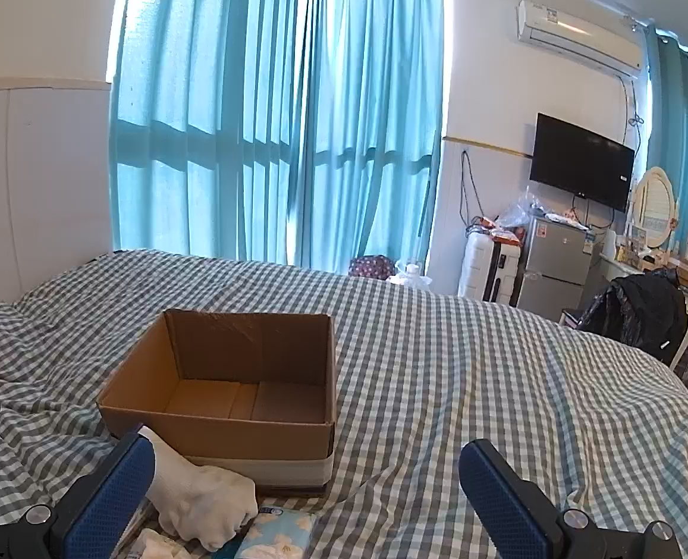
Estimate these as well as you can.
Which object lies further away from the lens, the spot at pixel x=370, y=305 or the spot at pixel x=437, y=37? The spot at pixel x=437, y=37 sits farther back.
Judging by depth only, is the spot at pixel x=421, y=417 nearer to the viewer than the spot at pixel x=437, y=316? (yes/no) yes
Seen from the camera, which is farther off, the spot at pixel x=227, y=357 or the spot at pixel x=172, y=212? The more distant is the spot at pixel x=172, y=212.
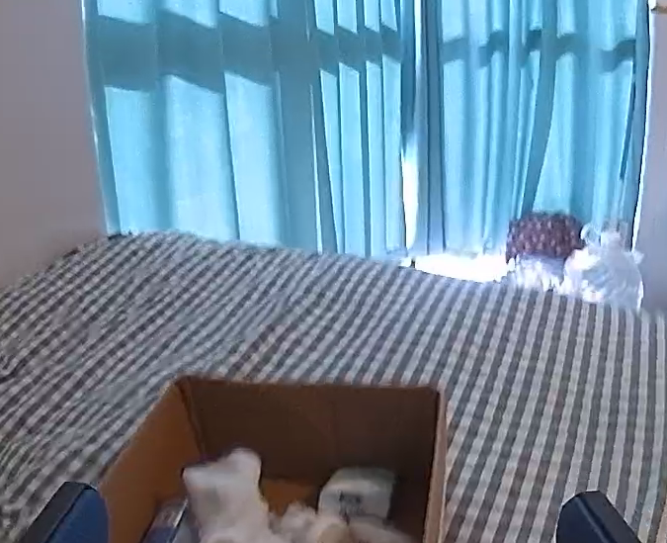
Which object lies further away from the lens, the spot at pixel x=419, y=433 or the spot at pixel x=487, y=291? The spot at pixel x=487, y=291 sits farther back.
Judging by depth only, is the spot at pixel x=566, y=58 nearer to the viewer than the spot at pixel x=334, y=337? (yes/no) no
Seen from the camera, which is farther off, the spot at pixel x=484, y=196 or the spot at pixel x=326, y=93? The more distant is the spot at pixel x=484, y=196.
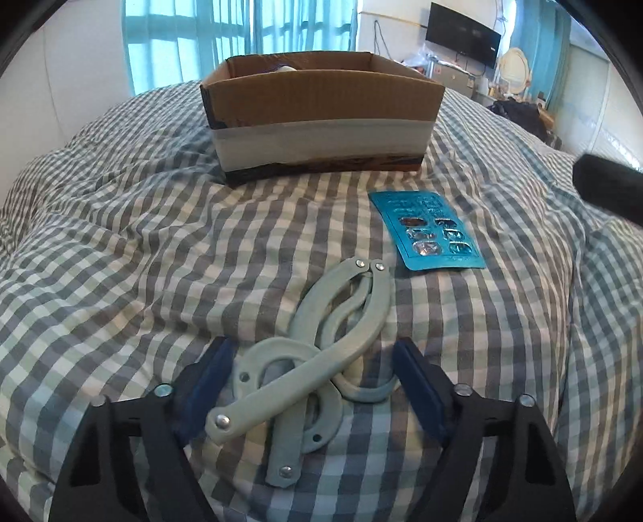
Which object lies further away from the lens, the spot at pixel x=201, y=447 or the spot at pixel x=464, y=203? The spot at pixel x=464, y=203 sits farther back.
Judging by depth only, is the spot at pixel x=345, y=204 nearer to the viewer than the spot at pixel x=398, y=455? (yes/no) no
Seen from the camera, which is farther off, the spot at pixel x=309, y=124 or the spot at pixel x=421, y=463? The more distant is the spot at pixel x=309, y=124.
